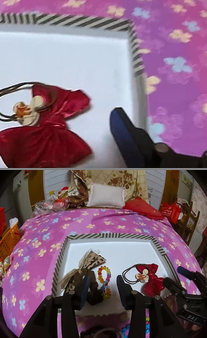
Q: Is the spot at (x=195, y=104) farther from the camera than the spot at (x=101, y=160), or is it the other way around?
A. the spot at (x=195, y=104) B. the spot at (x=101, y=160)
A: A.
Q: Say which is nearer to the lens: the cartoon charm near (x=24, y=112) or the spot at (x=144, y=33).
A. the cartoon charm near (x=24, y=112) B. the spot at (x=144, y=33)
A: A.
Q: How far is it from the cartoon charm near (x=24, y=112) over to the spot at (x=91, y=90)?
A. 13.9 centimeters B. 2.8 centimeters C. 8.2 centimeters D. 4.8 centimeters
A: C.
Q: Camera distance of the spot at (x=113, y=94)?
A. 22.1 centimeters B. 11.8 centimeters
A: A.
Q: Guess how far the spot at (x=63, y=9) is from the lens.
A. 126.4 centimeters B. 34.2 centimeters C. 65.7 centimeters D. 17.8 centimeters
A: B.
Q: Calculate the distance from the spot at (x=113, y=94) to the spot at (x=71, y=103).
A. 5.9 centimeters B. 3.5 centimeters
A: A.
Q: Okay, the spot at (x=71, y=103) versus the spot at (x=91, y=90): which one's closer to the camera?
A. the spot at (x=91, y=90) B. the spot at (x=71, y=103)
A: B.
